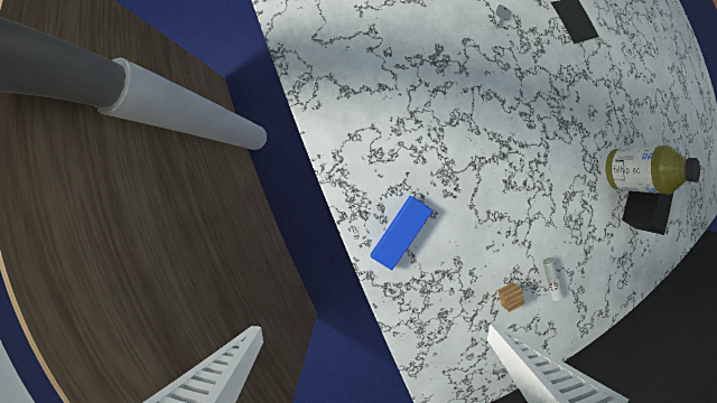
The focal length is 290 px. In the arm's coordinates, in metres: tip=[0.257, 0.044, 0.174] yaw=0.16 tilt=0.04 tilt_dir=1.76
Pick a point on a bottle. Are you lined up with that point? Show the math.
Bottle: at (650, 169)
Where the gripper would land: (364, 234)
Error right in the image ≈ 0.372 m
Error up in the image ≈ 0.092 m
Image right, in the arm's axes = (cos(yaw), sin(yaw)) = (cos(0.16), sin(0.16)) = (0.987, 0.159)
Image up, in the arm's axes = (-sin(yaw), cos(yaw)) = (-0.159, 0.987)
Move = error right * image right + error up * image up = 0.372 * (0.987, 0.159) + 0.092 * (-0.159, 0.987) = (0.353, 0.150) m
Target = tip + move = (0.257, 0.044) + (0.353, 0.150) = (0.610, 0.194) m
Distance to move = sqrt(0.353^2 + 0.150^2) = 0.384 m
Lined up (within 0.02 m)? 0.384 >= 0.02, so no
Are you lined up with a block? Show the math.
Block: at (401, 233)
Where the gripper would land: (364, 234)
Error right in the image ≈ 0.040 m
Error up in the image ≈ 0.005 m
Image right, in the arm's axes = (cos(yaw), sin(yaw)) = (cos(0.16), sin(0.16)) = (0.987, 0.159)
Image up, in the arm's axes = (-sin(yaw), cos(yaw)) = (-0.159, 0.987)
Move = error right * image right + error up * image up = 0.040 * (0.987, 0.159) + 0.005 * (-0.159, 0.987) = (0.039, 0.011) m
Target = tip + move = (0.257, 0.044) + (0.039, 0.011) = (0.296, 0.055) m
Distance to move = sqrt(0.039^2 + 0.011^2) = 0.041 m
Lined up (within 0.02 m)? 0.041 >= 0.02, so no
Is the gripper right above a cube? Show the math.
Cube: at (511, 297)
Where the gripper would land: (364, 234)
Error right in the image ≈ 0.188 m
Error up in the image ≈ -0.079 m
Image right, in the arm's axes = (cos(yaw), sin(yaw)) = (cos(0.16), sin(0.16)) = (0.987, 0.159)
Image up, in the arm's axes = (-sin(yaw), cos(yaw)) = (-0.159, 0.987)
Move = error right * image right + error up * image up = 0.188 * (0.987, 0.159) + (-0.079) * (-0.159, 0.987) = (0.198, -0.048) m
Target = tip + move = (0.257, 0.044) + (0.198, -0.048) = (0.455, -0.004) m
Distance to move = sqrt(0.198^2 + (-0.048)^2) = 0.204 m
Lined up (within 0.02 m)? 0.204 >= 0.02, so no
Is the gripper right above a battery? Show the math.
Battery: at (552, 279)
Where the gripper would land: (364, 234)
Error right in the image ≈ 0.260 m
Error up in the image ≈ -0.064 m
Image right, in the arm's axes = (cos(yaw), sin(yaw)) = (cos(0.16), sin(0.16)) = (0.987, 0.159)
Image up, in the arm's axes = (-sin(yaw), cos(yaw)) = (-0.159, 0.987)
Move = error right * image right + error up * image up = 0.260 * (0.987, 0.159) + (-0.064) * (-0.159, 0.987) = (0.267, -0.022) m
Target = tip + move = (0.257, 0.044) + (0.267, -0.022) = (0.524, 0.022) m
Distance to move = sqrt(0.267^2 + (-0.022)^2) = 0.268 m
Lined up (within 0.02 m)? 0.268 >= 0.02, so no
